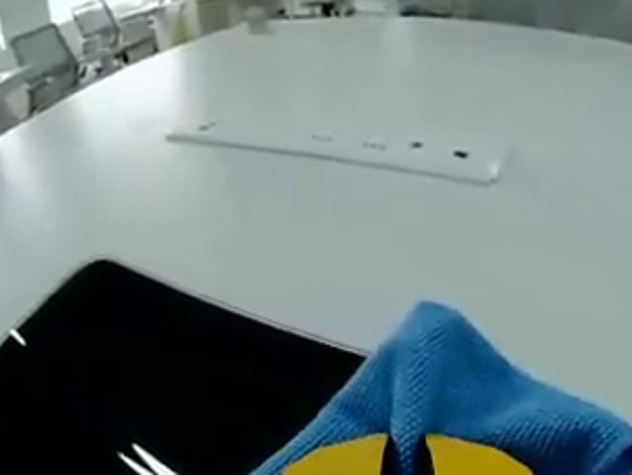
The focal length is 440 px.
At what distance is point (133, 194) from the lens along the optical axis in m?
0.307

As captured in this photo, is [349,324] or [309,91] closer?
[349,324]

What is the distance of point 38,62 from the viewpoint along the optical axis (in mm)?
2357

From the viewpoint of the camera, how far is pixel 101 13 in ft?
11.941

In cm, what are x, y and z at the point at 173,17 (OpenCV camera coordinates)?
(-143.9, -209.2, 377.8)

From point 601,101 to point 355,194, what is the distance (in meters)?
0.290

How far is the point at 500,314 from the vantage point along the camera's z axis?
0.562 ft

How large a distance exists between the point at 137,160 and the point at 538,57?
1.619 ft

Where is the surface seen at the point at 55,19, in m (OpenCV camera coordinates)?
(-3.079, -2.438, 4.024)

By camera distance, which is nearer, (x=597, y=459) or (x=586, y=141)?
(x=597, y=459)

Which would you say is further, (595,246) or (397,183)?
(397,183)

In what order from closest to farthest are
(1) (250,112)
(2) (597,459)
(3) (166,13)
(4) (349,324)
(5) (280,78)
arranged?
1. (2) (597,459)
2. (4) (349,324)
3. (1) (250,112)
4. (5) (280,78)
5. (3) (166,13)

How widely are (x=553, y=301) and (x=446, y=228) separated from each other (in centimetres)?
7.2

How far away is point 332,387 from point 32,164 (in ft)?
1.422

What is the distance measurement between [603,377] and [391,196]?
15.7 cm

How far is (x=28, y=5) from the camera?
373.8cm

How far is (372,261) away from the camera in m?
0.211

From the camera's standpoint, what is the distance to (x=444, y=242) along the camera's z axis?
215 millimetres

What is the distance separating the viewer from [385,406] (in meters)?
0.119

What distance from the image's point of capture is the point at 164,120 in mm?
434

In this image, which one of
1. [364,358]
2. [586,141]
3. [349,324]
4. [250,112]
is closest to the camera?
[364,358]

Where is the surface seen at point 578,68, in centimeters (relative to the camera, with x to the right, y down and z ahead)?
(31.9, -21.4, 45.3)

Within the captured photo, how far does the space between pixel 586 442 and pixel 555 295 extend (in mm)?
102
